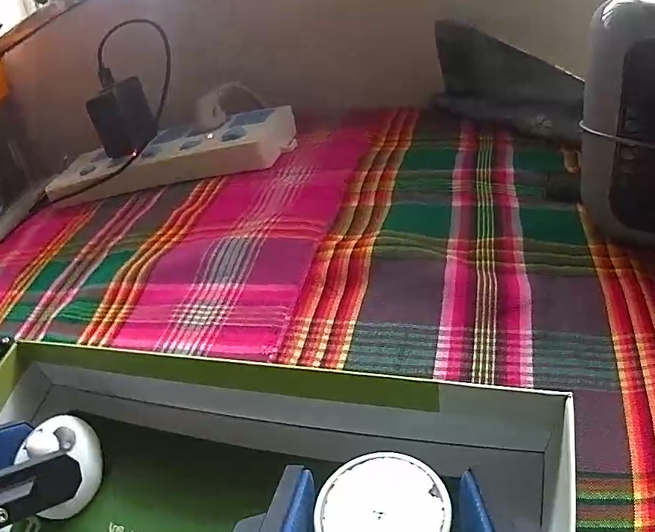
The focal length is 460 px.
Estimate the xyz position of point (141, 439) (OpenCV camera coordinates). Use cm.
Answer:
(-7.9, 6.7, 16.9)

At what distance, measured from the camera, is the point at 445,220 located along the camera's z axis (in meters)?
0.249

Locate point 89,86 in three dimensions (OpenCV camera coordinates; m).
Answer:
(-0.275, -0.220, 0.455)

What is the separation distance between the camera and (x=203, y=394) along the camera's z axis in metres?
0.158

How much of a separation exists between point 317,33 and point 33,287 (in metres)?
0.309

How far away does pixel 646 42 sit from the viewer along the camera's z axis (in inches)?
5.74

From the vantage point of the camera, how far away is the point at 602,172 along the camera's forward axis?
0.192 metres

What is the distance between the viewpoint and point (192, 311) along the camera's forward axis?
22.7 cm

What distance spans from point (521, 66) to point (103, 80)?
1.159 feet

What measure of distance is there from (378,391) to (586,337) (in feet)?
0.327

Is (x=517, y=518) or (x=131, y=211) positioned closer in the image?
(x=517, y=518)

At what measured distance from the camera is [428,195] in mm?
272

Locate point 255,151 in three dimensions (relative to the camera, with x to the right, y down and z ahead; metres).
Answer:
(-0.054, -0.088, 0.338)

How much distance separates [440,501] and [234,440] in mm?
89

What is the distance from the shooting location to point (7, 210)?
497 mm

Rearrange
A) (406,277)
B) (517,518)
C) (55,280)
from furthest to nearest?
1. (55,280)
2. (406,277)
3. (517,518)

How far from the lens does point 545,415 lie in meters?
0.113

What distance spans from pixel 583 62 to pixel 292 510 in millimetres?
381

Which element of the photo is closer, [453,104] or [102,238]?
[102,238]

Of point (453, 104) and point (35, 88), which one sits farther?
point (35, 88)

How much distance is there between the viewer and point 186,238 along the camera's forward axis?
0.288 meters

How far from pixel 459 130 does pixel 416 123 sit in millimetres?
38

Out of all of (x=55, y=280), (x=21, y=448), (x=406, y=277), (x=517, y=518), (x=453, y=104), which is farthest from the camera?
(x=453, y=104)
